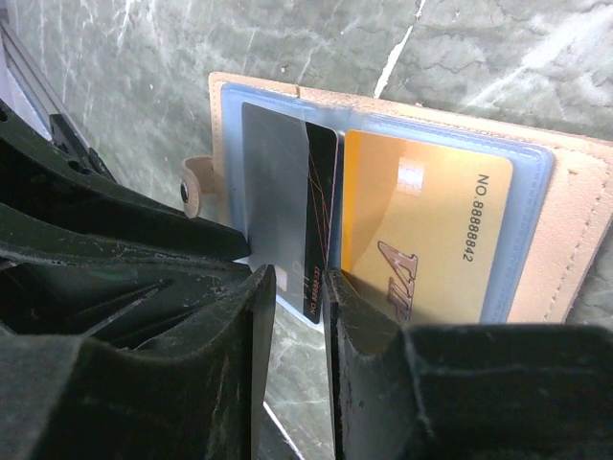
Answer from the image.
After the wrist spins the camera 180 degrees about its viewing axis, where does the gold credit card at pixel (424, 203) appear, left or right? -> left
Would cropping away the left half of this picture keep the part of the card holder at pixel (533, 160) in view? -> yes
